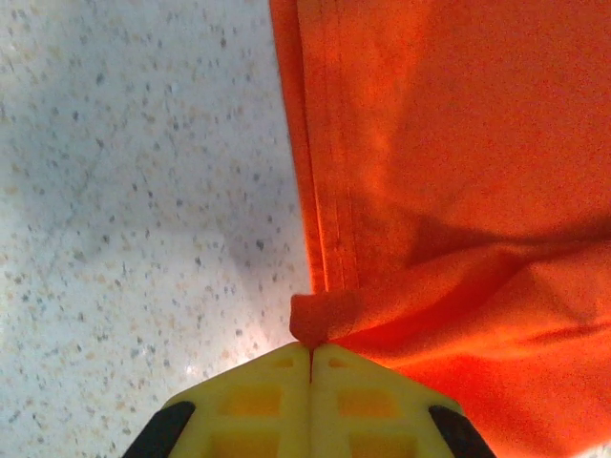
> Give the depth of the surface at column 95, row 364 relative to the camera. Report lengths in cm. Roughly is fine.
16
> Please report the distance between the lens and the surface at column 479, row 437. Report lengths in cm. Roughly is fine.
6
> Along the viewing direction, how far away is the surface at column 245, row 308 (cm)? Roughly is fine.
16
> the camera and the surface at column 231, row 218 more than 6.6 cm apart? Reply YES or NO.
YES
